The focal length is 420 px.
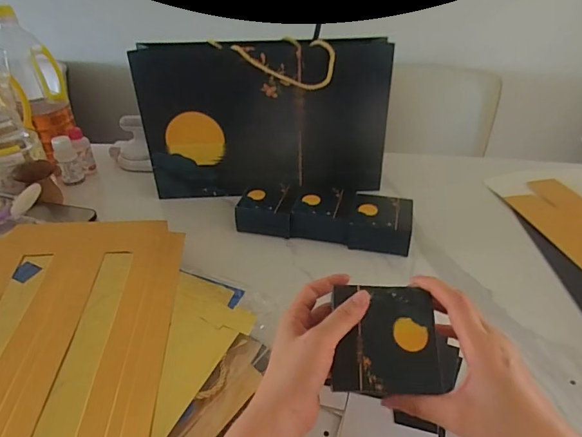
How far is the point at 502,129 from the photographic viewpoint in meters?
1.288

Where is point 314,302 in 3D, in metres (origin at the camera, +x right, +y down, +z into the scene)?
(0.022, 0.079, 0.389)

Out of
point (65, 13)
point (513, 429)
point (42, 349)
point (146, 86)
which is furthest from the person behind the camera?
point (65, 13)

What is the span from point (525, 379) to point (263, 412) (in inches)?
7.59

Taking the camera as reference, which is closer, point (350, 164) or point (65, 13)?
point (350, 164)

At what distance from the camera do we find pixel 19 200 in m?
0.602

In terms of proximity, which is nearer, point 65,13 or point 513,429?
point 513,429

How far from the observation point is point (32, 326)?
44.2 centimetres

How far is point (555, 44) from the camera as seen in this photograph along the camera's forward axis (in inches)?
46.10

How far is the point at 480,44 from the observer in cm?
125.0

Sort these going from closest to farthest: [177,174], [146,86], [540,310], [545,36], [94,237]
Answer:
[540,310]
[94,237]
[146,86]
[177,174]
[545,36]

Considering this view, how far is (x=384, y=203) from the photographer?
2.006 feet

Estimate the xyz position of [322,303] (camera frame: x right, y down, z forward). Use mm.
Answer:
(30, 80, 394)

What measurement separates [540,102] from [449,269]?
0.942 meters

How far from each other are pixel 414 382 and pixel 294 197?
35.0 centimetres

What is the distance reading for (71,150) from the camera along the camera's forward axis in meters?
0.711

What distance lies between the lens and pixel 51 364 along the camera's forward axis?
0.405 metres

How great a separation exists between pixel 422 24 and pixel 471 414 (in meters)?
1.241

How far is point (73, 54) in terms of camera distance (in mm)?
1326

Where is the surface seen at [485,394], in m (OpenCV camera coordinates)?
(0.142, 0.129, 0.305)

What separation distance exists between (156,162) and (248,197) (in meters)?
0.169

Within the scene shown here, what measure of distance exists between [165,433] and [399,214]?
391 millimetres

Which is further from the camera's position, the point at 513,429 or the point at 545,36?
the point at 545,36
